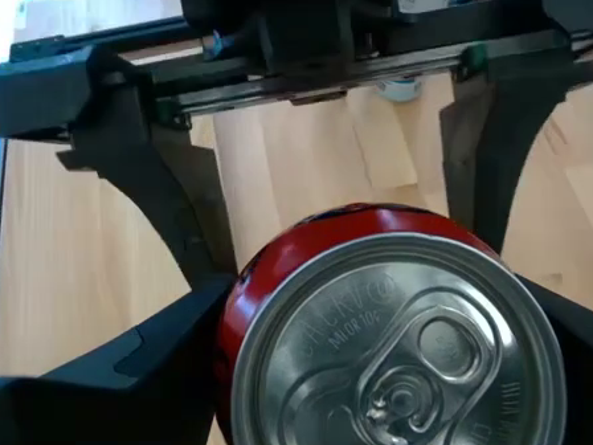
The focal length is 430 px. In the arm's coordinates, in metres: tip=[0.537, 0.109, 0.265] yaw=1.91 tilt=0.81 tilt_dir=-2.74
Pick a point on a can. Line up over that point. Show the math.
Can: pixel (389, 345)
Spot straight below the gripper: (351, 292)
Offset right in the picture ≈ 0.005 m
Offset up in the picture ≈ -0.019 m
Picture right, in the arm's axes = (cos(yaw), sin(yaw)) = (cos(1.91), sin(1.91)) = (-0.333, 0.943)
Picture up, in the arm's axes = (-sin(yaw), cos(yaw)) = (-0.943, -0.333)
Move = offset right · picture right + offset up · picture up = 0.005 · (-0.333, 0.943) + (-0.019) · (-0.943, -0.333) = (0.016, 0.011) m
Target = tip + move = (0.537, 0.109) + (0.016, 0.011) = (0.553, 0.120) m
Distance to move = √(0.016² + 0.011²) = 0.019 m
Lined up before the move (within 0.02 m)? 0.019 < 0.02, so yes
